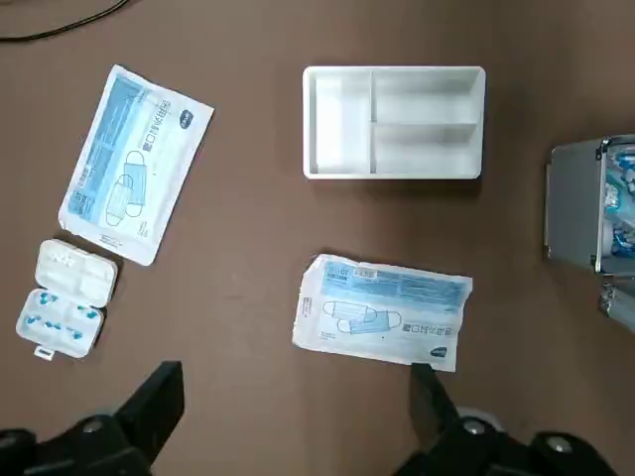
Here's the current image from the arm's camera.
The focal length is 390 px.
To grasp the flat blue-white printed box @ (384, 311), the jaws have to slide right.
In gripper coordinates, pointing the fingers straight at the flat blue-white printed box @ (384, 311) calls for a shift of 4 inches to the right and 4 inches down.
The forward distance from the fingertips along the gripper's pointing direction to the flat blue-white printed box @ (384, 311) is 15 inches.
